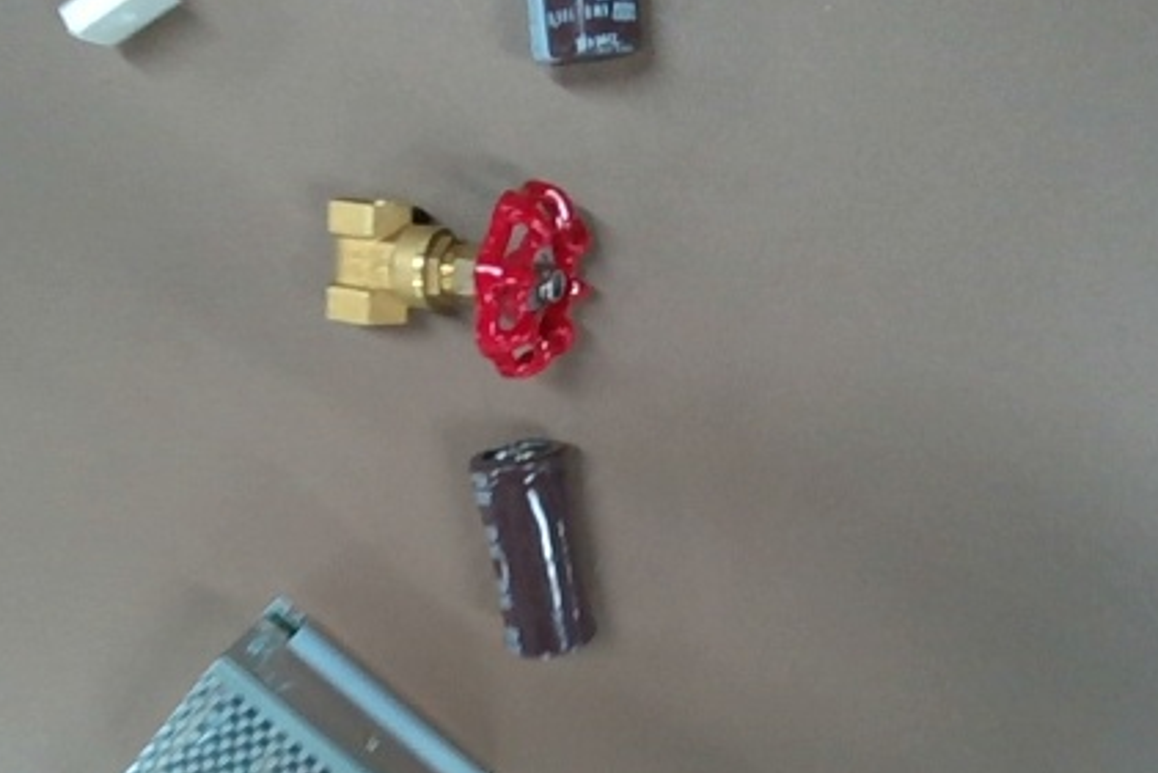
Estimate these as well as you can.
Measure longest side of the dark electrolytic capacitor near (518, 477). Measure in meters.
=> 0.066
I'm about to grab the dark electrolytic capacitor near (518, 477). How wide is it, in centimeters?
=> 2.4
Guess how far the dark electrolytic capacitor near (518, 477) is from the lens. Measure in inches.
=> 12.2
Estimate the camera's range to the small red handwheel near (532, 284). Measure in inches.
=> 10.9
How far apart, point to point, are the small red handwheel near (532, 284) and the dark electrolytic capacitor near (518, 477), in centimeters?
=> 5.9
